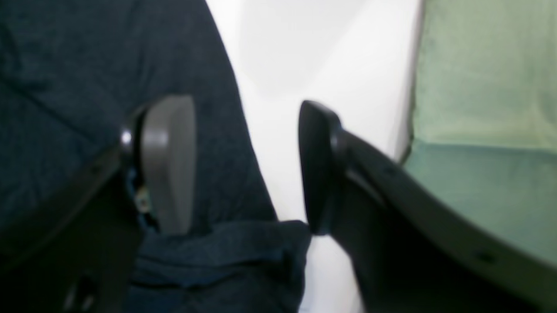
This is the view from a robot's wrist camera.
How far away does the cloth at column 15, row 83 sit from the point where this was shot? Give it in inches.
6 in
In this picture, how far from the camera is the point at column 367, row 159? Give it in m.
0.09 m
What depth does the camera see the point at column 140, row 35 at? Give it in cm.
19 cm
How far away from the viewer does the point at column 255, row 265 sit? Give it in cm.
24 cm
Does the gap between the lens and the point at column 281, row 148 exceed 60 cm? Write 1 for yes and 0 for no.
0
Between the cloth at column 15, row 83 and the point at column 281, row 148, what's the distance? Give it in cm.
17 cm
